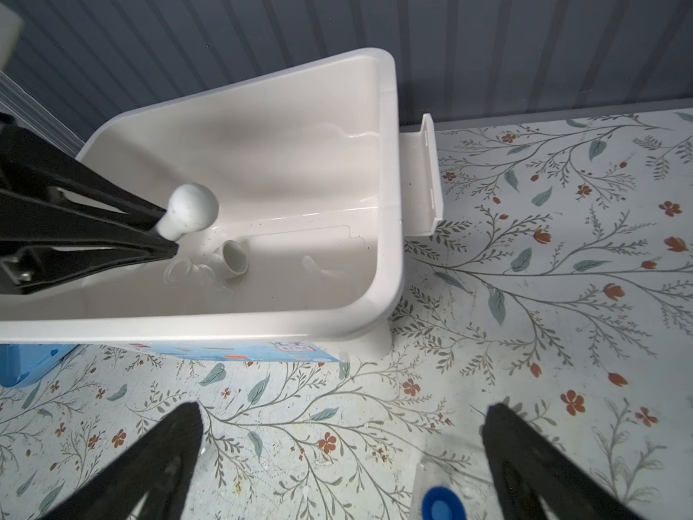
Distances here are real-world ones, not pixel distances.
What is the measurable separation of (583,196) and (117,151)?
51.5 centimetres

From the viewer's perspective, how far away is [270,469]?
0.27 m

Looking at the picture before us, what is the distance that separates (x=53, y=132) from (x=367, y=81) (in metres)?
0.78

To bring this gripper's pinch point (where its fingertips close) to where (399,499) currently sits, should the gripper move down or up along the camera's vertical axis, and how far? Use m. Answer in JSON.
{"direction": "down", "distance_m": 0.133}

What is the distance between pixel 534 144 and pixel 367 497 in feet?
1.34

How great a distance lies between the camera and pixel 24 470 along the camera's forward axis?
336 mm

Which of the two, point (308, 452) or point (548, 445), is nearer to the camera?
point (548, 445)

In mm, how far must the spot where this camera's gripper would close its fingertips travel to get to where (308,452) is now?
215

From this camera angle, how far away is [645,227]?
289 mm

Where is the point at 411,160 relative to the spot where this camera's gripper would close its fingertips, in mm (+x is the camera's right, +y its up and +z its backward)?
(51, 118, -121)

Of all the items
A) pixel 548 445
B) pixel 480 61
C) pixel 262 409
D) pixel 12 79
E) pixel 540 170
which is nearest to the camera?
pixel 548 445

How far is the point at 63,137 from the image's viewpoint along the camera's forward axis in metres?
0.65

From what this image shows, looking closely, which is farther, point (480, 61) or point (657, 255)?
point (480, 61)

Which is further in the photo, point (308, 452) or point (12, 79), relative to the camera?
point (12, 79)

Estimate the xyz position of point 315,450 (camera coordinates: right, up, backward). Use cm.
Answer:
(-2.9, -16.3, -27.2)

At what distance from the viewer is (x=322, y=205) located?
378mm

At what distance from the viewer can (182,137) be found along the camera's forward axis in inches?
12.13

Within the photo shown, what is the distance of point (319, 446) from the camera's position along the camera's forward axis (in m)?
0.27

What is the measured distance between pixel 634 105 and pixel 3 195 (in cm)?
59.3

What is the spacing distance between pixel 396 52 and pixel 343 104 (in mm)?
181

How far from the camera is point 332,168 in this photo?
33.2cm

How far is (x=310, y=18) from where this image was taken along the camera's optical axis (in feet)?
1.22

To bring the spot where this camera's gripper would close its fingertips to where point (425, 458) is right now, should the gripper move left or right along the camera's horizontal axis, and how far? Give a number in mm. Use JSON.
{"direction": "right", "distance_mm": 68}

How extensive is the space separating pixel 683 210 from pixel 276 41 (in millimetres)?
506

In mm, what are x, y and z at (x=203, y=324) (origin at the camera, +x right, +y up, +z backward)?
(-77, -32, -157)

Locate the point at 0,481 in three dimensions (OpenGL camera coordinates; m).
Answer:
(-0.402, -0.241, -0.337)

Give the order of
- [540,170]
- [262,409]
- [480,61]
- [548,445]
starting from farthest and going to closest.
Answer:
1. [480,61]
2. [540,170]
3. [262,409]
4. [548,445]
